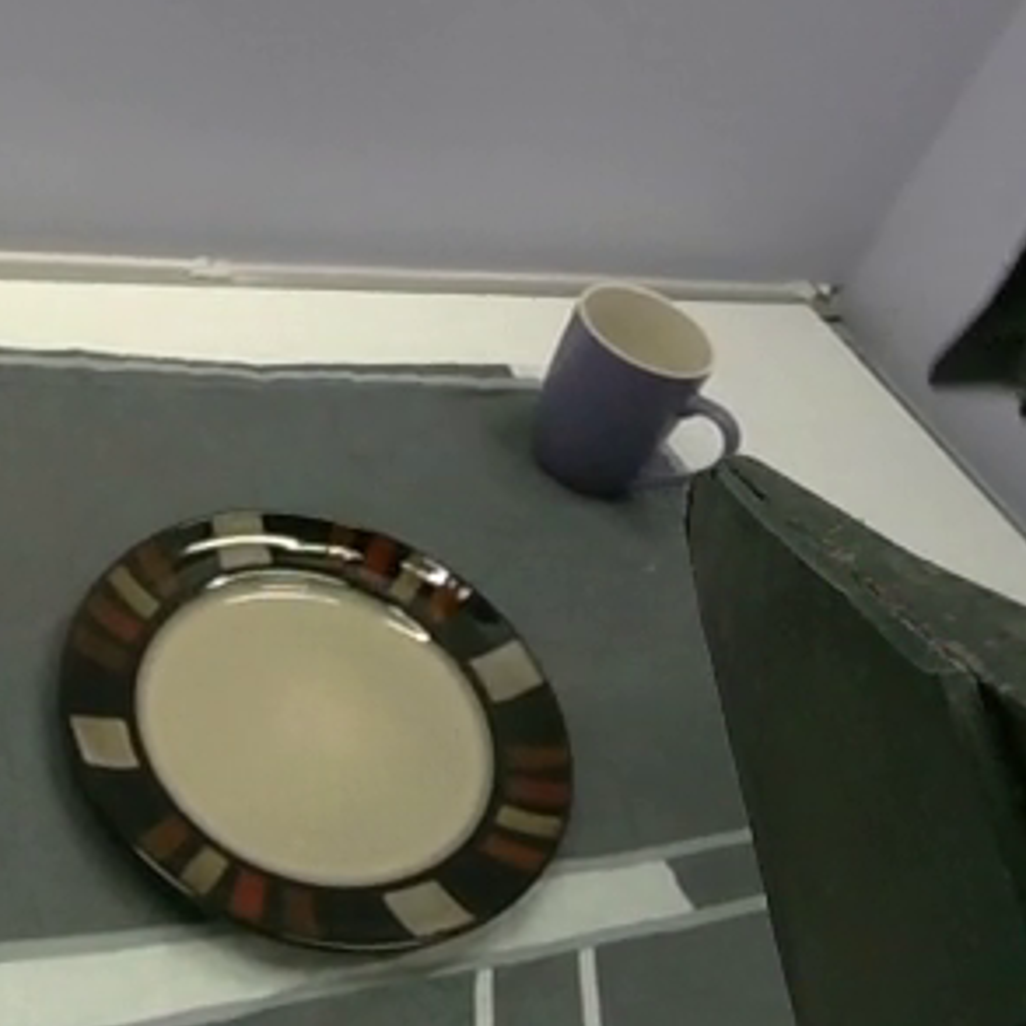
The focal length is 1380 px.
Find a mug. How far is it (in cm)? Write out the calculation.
Location: (628, 376)
Endpoints: (635, 288), (635, 488)
Span in the image = 488 - 288 = 200 px
Physical span ≈ 11.5 cm
Distance = focal length · physical span / span in the image = 1380 · 11.5 / 200 = 79.3 cm
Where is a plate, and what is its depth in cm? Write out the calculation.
Location: (316, 730)
Endpoints: (62, 669), (568, 796)
Span in the image = √((568 - 62)² + (796 - 669)²) = 522 px
Physical span ≈ 22.1 cm
Distance = focal length · physical span / span in the image = 1380 · 22.1 / 522 = 58.4 cm
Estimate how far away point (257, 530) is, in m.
0.654
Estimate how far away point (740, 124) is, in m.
0.962
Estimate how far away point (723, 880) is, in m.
0.597
